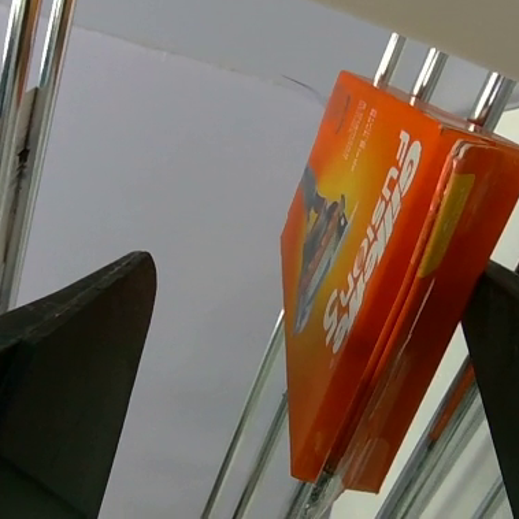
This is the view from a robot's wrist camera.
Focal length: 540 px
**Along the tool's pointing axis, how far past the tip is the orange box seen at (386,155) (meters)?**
0.018

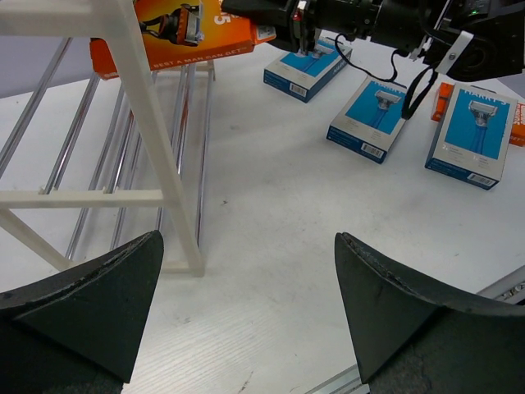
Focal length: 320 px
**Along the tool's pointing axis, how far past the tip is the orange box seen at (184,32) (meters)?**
0.272

